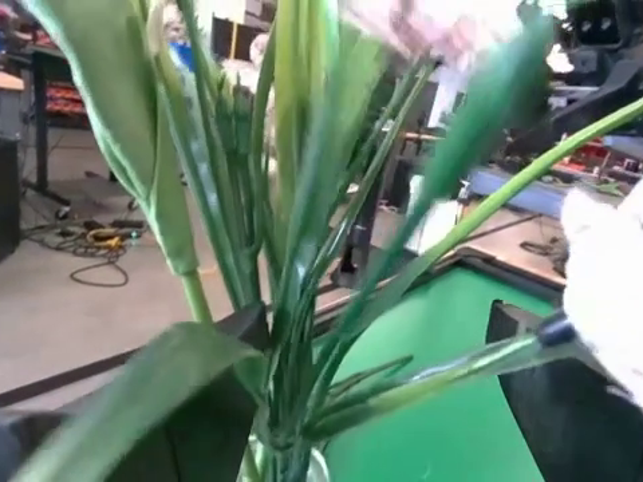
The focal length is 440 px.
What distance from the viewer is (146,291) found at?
2147 mm

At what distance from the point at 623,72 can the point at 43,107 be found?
3150 millimetres

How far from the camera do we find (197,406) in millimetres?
67

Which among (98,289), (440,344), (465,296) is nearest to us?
(440,344)

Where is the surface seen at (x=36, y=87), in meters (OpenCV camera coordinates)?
(-1.678, -0.906, 2.633)

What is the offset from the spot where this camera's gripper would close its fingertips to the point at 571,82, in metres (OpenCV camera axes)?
(0.213, -0.165, 0.275)

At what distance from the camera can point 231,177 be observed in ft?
0.361

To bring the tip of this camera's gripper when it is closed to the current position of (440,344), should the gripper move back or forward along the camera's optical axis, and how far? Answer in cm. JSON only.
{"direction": "forward", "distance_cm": 37.4}

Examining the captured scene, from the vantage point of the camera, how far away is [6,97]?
2.268m

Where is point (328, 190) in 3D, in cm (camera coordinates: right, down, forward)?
(0.2, -1.2, 10.4)

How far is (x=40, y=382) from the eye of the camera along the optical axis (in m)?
1.469

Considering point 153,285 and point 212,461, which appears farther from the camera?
point 153,285

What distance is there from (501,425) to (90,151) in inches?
172.94

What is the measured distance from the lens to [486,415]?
37.8 cm

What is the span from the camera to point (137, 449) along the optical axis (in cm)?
5.1

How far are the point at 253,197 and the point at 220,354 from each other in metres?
0.045

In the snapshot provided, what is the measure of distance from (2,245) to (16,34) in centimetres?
122.8

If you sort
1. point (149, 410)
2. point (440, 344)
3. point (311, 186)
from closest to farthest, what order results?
point (149, 410)
point (311, 186)
point (440, 344)

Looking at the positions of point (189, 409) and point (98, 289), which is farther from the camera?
point (98, 289)

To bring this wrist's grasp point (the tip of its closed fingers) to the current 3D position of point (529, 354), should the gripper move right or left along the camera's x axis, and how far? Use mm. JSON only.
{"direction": "right", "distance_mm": 26}

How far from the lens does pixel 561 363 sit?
75mm

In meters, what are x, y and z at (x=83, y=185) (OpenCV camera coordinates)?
(-1.682, -0.394, 3.150)

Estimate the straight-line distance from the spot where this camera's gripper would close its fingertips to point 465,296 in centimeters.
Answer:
56.1

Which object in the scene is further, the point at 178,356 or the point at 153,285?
the point at 153,285

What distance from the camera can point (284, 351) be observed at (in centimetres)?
10.8

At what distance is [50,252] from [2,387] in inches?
42.37

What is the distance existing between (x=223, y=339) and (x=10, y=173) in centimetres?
252.8
